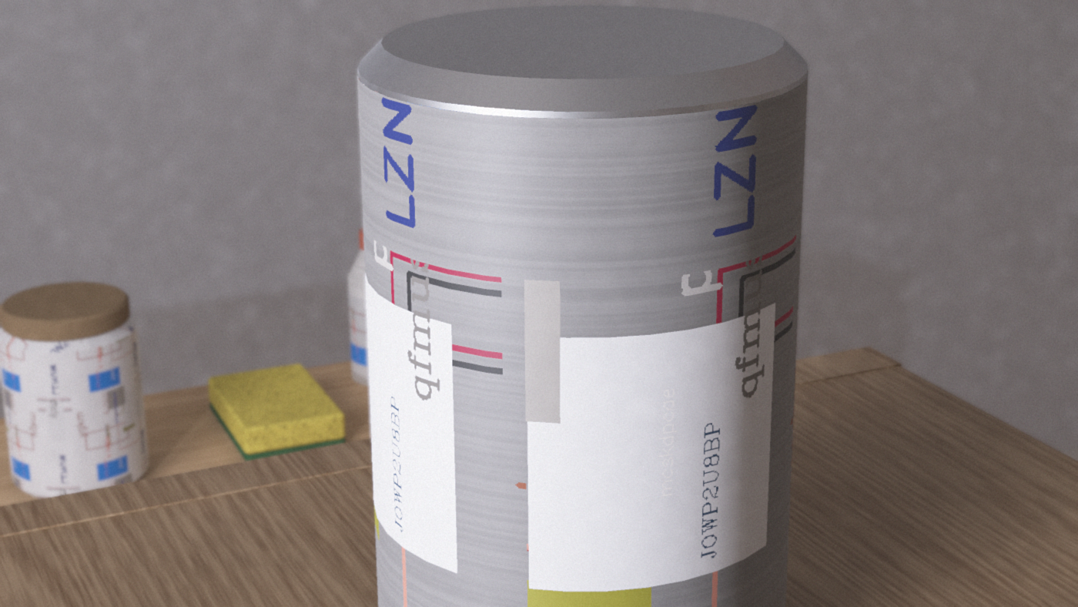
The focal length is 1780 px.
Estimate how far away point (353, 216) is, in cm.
263.5
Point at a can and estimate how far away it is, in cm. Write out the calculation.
Pixel: (582, 306)
Edge pixels: (366, 305), (798, 305)
Size in pixels = 798 - 366 = 432 px
Real size: about 7.1 cm
Distance = focal length * real size / size in pixels = 1780 * 7.1 / 432 = 29.3 cm
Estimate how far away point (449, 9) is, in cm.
260.4
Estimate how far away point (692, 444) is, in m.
0.281
